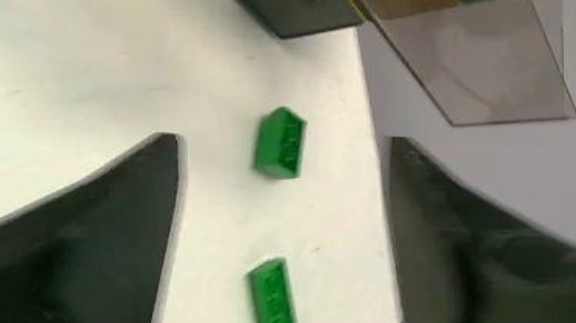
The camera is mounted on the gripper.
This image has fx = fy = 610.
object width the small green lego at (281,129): 3.4 cm
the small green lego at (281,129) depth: 45.8 cm
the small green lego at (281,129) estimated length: 5.2 cm
